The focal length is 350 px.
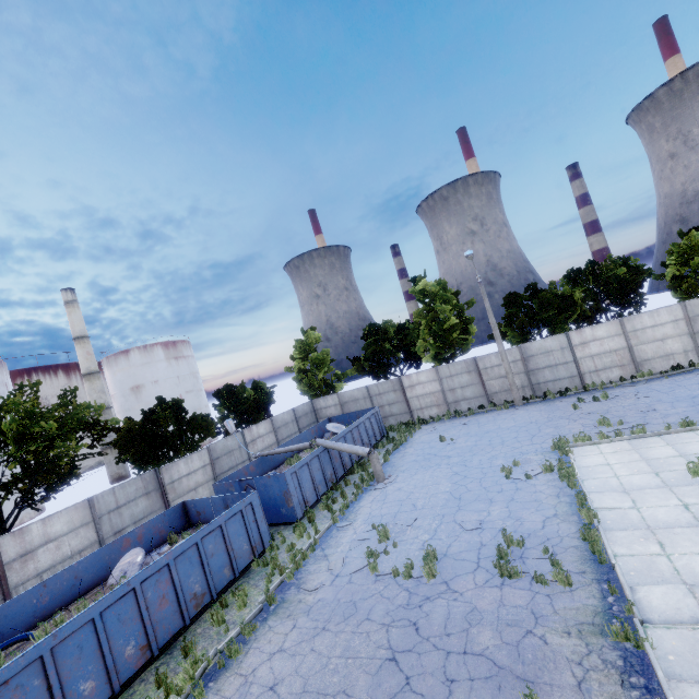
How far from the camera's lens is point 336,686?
6.87 m

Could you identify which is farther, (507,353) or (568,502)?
(507,353)

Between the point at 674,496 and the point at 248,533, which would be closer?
the point at 674,496

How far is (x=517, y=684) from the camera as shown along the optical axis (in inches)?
231

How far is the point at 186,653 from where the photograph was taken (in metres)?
8.93

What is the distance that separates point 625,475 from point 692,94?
106704 mm

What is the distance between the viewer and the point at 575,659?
19.8ft

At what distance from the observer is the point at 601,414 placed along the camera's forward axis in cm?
1700

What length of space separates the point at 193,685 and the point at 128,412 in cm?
5259

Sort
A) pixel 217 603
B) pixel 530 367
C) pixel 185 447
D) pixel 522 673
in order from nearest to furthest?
1. pixel 522 673
2. pixel 217 603
3. pixel 185 447
4. pixel 530 367

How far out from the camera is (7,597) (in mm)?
11781

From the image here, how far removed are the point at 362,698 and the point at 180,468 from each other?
15.0 m

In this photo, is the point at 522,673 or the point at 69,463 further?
the point at 69,463

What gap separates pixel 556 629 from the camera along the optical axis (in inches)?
262

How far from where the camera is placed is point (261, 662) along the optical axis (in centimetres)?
805

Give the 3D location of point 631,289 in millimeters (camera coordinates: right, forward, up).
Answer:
(18883, 23375, 3981)

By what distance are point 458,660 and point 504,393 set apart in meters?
19.9

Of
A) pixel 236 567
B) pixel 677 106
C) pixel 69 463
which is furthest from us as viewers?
pixel 677 106

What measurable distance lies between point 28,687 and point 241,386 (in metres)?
21.9

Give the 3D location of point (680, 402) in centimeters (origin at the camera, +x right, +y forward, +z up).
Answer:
(1473, 1553, -235)

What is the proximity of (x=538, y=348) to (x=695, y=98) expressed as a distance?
9505 centimetres

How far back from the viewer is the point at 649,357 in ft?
68.2

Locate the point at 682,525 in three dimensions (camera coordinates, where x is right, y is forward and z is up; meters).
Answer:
(7.90, 8.30, -4.19)
